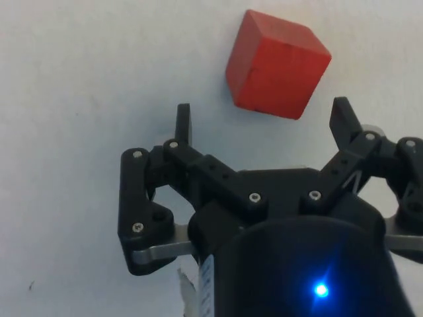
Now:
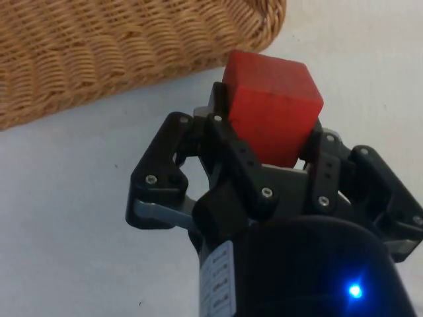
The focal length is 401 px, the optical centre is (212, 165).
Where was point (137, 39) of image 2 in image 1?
out of view
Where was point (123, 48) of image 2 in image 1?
out of view
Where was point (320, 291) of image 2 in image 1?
on the gripper
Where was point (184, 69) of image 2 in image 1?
out of view
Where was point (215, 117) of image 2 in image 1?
moved
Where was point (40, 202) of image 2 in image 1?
out of view
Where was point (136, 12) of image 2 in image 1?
out of view
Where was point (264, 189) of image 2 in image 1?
moved
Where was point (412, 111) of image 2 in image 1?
out of view
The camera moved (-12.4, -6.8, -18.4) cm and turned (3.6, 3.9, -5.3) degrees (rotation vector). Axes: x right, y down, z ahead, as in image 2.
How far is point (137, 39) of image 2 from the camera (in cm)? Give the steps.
Same point in image 1: out of view, so can't triangulate
Depth ≈ 33.2 cm
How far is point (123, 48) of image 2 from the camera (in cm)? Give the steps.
Same point in image 1: out of view, so can't triangulate
Depth ≈ 33.1 cm
